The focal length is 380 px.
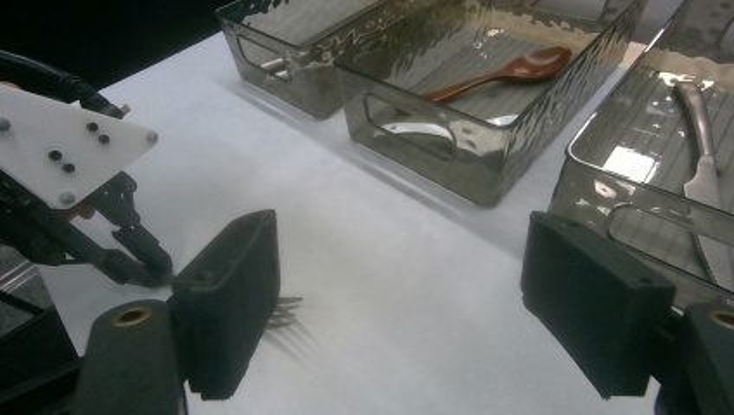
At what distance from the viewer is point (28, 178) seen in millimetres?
175

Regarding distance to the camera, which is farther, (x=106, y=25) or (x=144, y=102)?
(x=106, y=25)

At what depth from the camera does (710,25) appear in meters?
0.320

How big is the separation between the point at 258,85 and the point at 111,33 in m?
0.448

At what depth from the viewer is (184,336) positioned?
0.064 meters

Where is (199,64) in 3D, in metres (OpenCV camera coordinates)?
(-0.213, -0.183, 0.479)

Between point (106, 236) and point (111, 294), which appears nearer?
point (111, 294)

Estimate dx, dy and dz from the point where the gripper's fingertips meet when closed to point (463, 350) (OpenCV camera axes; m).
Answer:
(0.047, 0.076, 0.104)

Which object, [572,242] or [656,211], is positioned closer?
[572,242]

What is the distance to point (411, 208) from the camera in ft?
0.948

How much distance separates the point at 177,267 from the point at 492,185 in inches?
9.27

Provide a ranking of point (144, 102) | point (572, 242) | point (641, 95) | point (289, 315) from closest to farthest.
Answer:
point (572, 242)
point (289, 315)
point (641, 95)
point (144, 102)

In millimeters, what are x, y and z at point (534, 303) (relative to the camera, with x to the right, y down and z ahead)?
(42, 24, 95)

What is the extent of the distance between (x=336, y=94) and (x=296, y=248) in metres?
0.170

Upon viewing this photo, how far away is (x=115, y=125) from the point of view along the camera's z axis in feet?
0.608

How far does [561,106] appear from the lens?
28.4 centimetres

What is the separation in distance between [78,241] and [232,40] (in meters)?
0.267

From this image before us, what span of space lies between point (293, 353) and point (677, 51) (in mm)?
421

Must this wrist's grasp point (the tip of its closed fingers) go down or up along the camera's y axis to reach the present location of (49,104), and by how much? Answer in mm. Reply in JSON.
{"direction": "up", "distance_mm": 54}

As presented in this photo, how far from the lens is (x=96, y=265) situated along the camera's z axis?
23.3 centimetres

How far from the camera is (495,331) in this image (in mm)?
221

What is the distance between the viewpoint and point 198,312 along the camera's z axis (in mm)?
64

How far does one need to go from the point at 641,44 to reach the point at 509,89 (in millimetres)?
159

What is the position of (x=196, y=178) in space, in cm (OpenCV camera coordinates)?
(-15.4, -2.6, 34.1)

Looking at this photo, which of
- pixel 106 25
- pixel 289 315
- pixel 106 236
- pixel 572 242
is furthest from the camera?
pixel 106 25

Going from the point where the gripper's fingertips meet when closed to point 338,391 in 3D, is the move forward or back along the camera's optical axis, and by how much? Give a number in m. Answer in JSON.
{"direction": "forward", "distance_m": 0.097}

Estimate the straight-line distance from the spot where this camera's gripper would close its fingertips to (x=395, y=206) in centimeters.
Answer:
18.0
